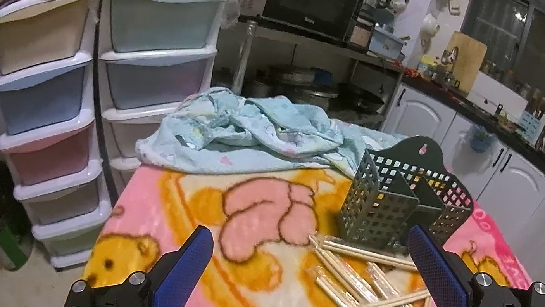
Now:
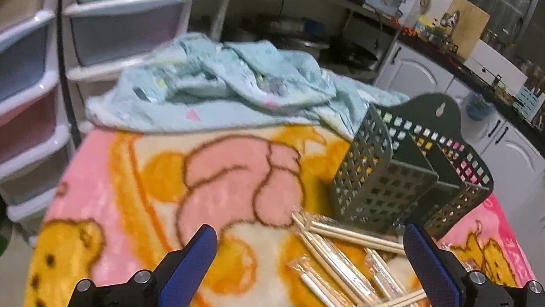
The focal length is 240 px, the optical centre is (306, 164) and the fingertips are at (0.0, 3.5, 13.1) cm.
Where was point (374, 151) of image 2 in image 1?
[368, 185]
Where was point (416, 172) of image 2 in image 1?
[401, 198]
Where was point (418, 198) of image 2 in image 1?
[406, 219]
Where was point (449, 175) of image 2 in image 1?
[433, 200]
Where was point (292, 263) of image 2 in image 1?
[309, 270]
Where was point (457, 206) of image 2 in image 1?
[442, 225]
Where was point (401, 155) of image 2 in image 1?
[391, 187]
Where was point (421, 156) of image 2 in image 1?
[407, 187]
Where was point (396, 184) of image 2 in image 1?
[386, 208]
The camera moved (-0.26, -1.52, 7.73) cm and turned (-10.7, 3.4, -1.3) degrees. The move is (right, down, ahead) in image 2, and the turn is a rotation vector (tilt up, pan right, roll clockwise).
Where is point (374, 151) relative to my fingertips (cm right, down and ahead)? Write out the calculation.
In image 1: (368, 185)
Lens distortion: small
With the camera's turn undone = (368, 185) rotated by (10.7, -3.4, 1.3) degrees = (353, 141)
Disparity in x = 353 - 374 = -21 px
Pixels from centre = 353 - 306 = 47 px
Depth = (focal length · move right - pixels from centre · move ahead) / disparity = (240 · (-0.26) - 47 · 7.73) / (-21) = (-62.4 - 363.31) / (-21) = -425.71 / (-21) = 20.3 cm
Right of the camera ≈ 5.9 cm
Down from the camera ≈ -1.2 cm
Offset = (right, down, depth) - fingertips = (5.9, -1.2, 20.3) - (0.0, 3.5, 13.1) = (5.9, -4.7, 7.2) cm
Between the fingers? no
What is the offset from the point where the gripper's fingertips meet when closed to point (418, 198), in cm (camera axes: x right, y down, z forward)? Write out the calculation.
In image 1: (406, 219)
Lens distortion: small
With the camera's turn undone = (406, 219) rotated by (10.7, -3.4, 1.3) degrees = (387, 175)
Disparity in x = 387 - 418 = -31 px
Pixels from centre = 387 - 306 = 81 px
Depth = (focal length · move right - pixels from centre · move ahead) / disparity = (240 · (-0.26) - 81 · 7.73) / (-31) = (-62.4 - 626.13) / (-31) = -688.53 / (-31) = 22.2 cm
Right of the camera ≈ 11.3 cm
Down from the camera ≈ 3.4 cm
Offset = (right, down, depth) - fingertips = (11.3, 3.4, 22.2) - (0.0, 3.5, 13.1) = (11.3, -0.1, 9.1) cm
Between the fingers? no
